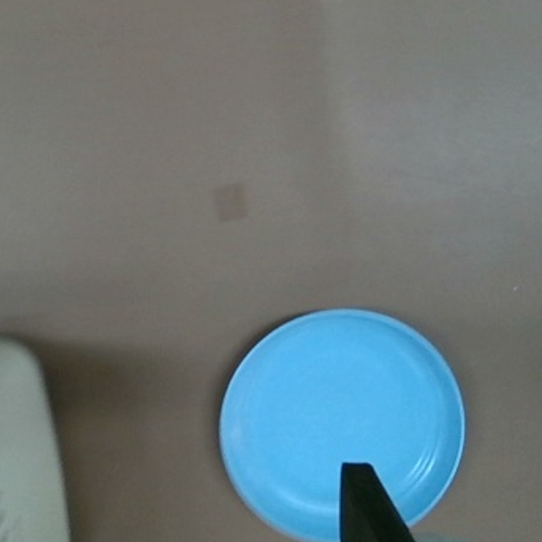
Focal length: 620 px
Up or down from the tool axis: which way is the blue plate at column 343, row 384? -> down
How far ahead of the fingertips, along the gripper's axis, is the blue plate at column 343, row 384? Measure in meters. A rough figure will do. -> around 0.34m
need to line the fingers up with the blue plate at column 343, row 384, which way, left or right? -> right
